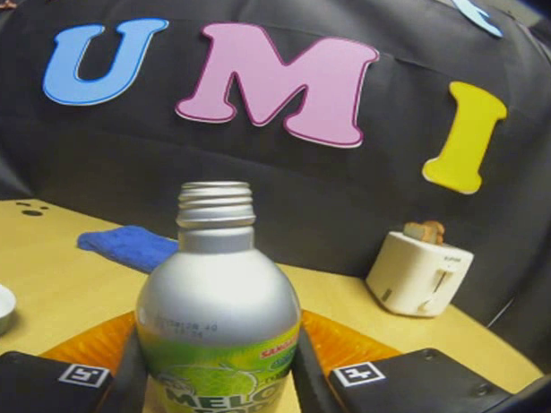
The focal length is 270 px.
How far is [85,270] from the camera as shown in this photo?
29.9cm

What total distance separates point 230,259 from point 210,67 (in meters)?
0.487

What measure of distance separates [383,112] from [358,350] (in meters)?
0.516

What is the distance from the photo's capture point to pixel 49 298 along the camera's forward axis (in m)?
0.199

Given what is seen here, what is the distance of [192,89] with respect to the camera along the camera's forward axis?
456 mm

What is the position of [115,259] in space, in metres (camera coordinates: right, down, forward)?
(-0.244, 0.092, 0.359)

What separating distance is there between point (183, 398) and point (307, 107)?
0.508m

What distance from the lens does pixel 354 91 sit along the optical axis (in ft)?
1.536

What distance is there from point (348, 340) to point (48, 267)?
371 mm

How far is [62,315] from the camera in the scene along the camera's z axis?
185mm

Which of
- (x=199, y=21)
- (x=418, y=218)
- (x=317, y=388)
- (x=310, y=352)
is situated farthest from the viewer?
(x=418, y=218)

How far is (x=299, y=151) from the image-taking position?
49.9 cm

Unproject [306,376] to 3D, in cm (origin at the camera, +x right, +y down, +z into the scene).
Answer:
(1.6, 7.1, 8.1)

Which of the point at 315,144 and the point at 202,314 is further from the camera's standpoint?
the point at 315,144

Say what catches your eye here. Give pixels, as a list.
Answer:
- water bottle [217,315]

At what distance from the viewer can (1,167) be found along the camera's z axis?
42.9 cm

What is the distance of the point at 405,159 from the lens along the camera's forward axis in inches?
19.90
